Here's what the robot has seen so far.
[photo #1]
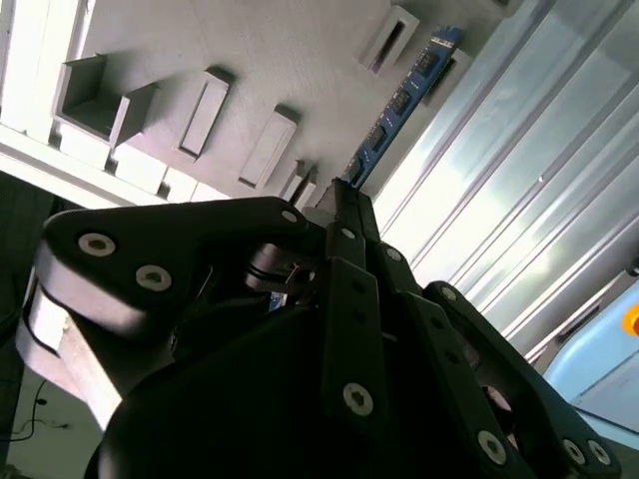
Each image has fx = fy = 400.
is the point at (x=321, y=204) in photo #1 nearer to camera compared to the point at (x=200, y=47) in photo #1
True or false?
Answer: true
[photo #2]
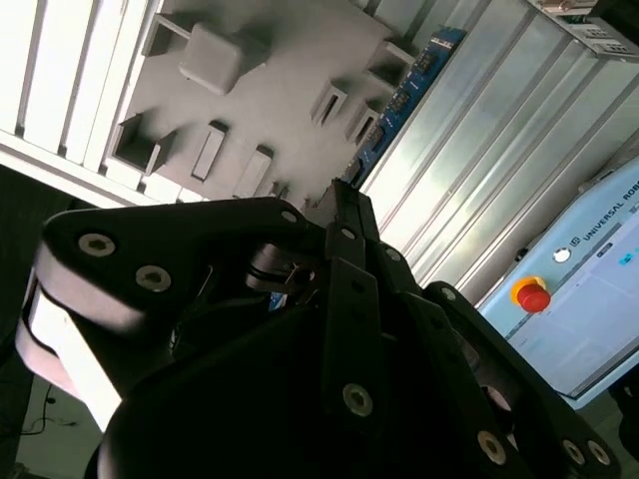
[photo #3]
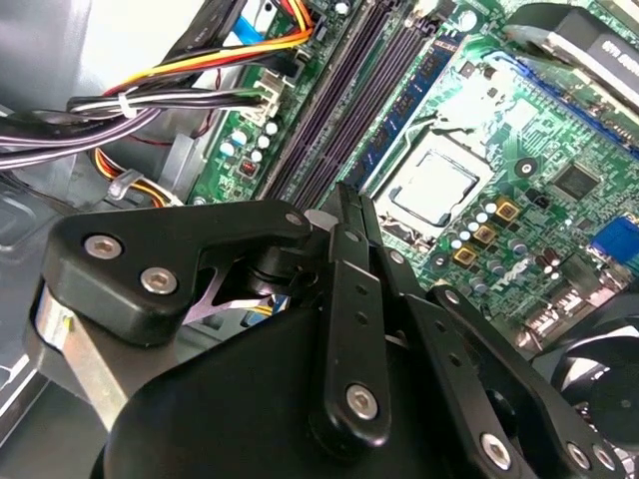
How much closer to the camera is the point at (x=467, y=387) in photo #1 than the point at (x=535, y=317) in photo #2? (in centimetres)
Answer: 35.0
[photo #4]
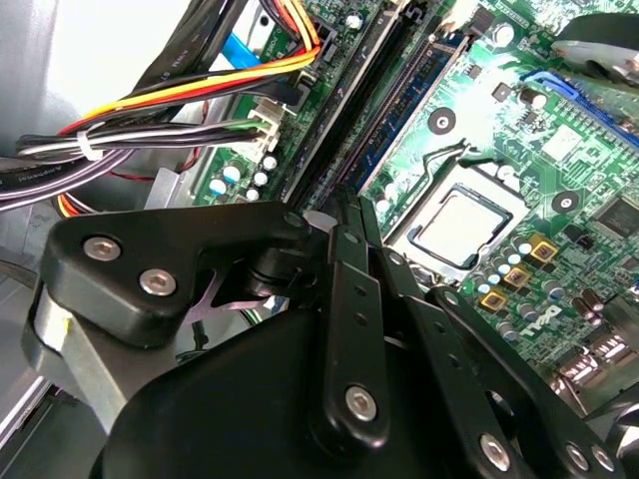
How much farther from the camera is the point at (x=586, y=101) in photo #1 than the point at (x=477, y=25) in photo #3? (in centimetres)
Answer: 7.1
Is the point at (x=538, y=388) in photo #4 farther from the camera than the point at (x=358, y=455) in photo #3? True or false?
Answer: true
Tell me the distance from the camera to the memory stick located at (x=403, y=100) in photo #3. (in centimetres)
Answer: 18.7
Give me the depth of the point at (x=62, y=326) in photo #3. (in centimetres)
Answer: 7.6
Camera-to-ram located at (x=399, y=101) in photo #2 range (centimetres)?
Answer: 16.7
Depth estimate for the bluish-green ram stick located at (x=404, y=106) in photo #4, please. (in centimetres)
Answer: 16.4
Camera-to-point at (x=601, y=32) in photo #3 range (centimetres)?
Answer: 12.4
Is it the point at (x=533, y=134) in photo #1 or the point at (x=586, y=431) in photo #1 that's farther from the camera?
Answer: point at (x=533, y=134) in photo #1
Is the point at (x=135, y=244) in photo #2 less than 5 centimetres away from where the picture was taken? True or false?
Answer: false
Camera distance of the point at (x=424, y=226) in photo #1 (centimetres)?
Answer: 30.3
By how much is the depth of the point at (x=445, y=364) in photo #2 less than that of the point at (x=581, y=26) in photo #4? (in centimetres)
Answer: 3.8
